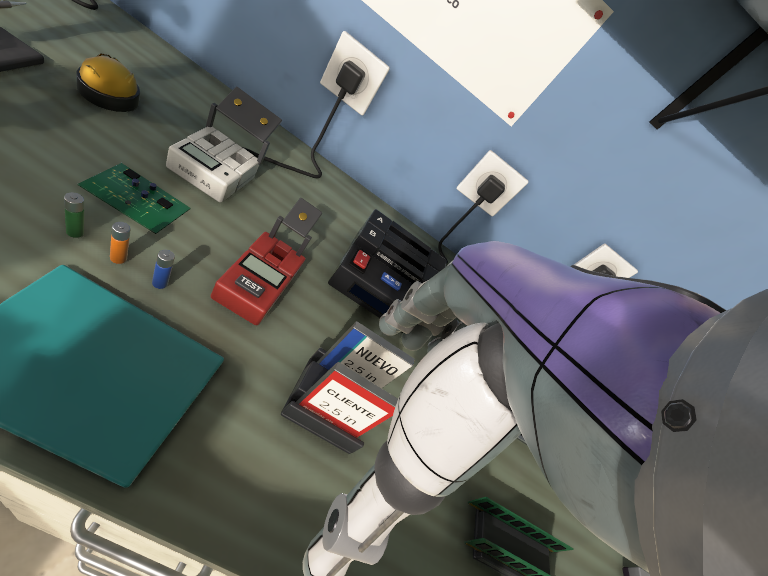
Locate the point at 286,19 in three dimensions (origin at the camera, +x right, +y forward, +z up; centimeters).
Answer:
(-14.6, 55.7, 40.3)

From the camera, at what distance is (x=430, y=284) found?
0.520 ft

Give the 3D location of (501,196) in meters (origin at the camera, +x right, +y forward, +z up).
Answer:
(0.199, 0.628, 0.155)

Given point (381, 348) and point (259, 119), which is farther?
point (259, 119)

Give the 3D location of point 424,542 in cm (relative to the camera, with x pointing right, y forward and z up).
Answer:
(4.1, 37.5, -25.8)

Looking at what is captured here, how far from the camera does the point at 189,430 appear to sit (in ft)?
1.054

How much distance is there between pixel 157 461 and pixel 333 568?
244mm

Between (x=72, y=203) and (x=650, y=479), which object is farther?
(x=72, y=203)

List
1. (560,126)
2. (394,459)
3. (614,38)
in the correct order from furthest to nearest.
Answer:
1. (560,126)
2. (614,38)
3. (394,459)

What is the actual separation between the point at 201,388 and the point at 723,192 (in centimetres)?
74.0

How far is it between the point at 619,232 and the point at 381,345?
50.8 cm

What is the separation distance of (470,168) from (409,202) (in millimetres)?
127

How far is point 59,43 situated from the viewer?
0.492 metres

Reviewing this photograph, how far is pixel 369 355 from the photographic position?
1.197ft

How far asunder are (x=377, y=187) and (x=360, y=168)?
46 millimetres

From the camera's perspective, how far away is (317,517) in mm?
336

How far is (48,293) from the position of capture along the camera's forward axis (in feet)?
1.035

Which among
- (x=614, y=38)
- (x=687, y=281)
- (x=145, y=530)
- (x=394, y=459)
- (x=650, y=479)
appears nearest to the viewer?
(x=650, y=479)

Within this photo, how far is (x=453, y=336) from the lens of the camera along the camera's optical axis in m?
0.095

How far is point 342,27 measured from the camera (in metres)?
0.544

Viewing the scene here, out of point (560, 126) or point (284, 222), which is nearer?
point (284, 222)

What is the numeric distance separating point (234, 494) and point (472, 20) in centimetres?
61.7

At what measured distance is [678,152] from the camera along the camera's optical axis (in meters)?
0.533
